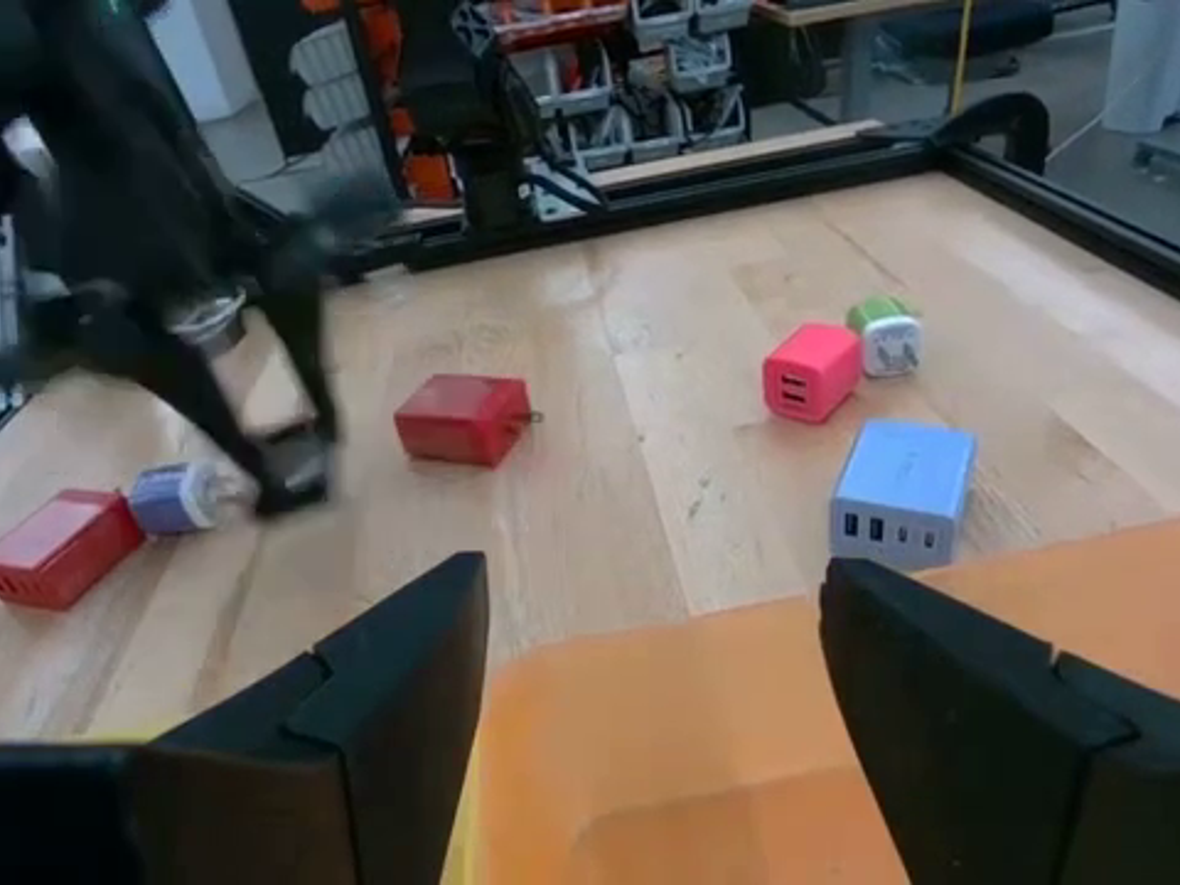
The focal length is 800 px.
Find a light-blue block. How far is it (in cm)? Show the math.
Position in the image: (900, 495)
Edge pixels: (842, 479), (964, 508)
Apparent size = √((964 - 842)² + (508 - 479)²) = 125 px
Real size ≈ 4.3 cm
Depth = focal length · real size / apparent size = 800 · 4.3 / 125 = 27.5 cm
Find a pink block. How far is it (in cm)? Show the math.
Position in the image: (812, 365)
Edge pixels: (763, 373), (859, 373)
Apparent size = 859 - 763 = 96 px
Real size ≈ 4.8 cm
Depth = focal length · real size / apparent size = 800 · 4.8 / 96 = 40.0 cm
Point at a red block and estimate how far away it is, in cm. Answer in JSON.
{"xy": [60, 551], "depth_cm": 35.7}
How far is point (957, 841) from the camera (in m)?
0.075
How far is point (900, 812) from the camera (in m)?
0.084
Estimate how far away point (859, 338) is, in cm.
40.0
